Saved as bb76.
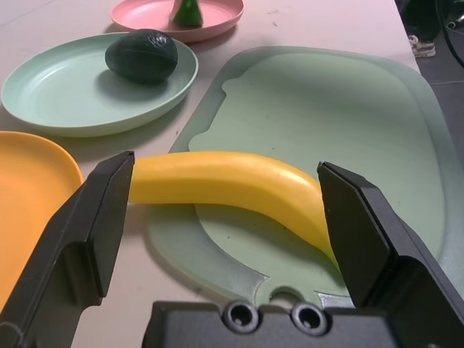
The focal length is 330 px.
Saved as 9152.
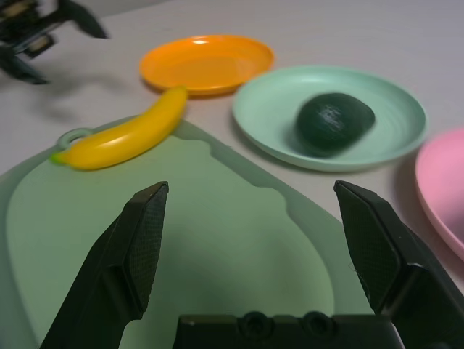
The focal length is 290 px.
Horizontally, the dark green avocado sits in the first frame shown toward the left.
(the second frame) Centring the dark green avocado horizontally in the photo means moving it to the left.
